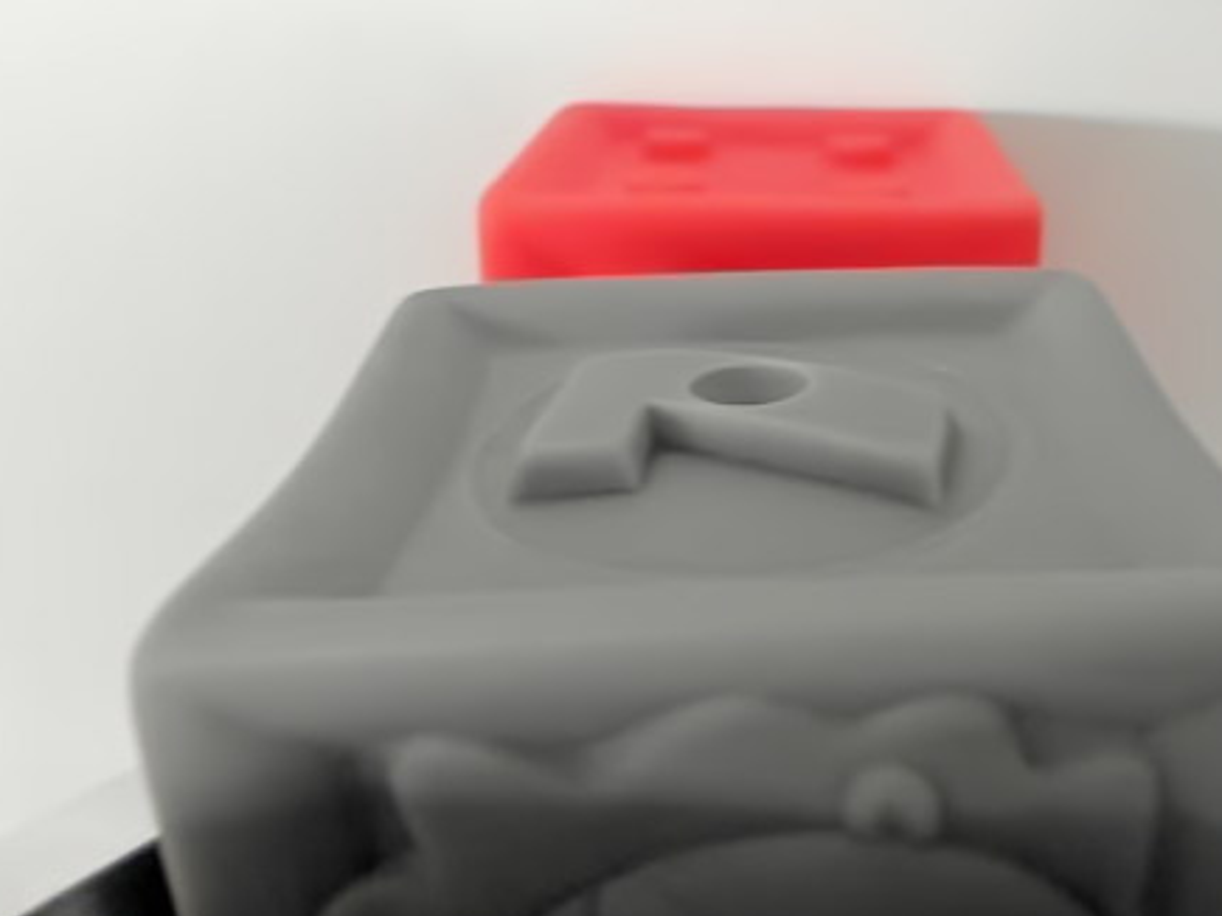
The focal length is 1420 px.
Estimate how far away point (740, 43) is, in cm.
17.9
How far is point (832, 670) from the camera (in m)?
0.069
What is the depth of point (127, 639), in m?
0.204
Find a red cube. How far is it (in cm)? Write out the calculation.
Location: (627, 189)
Opposite edges: (488, 193), (1021, 179)
Apparent size = √((1021 − 488)² + (193 − 179)²) = 533 px
Actual size ≈ 5.4 cm
Depth = focal length × actual size / apparent size = 1420 × 5.4 / 533 = 14.4 cm
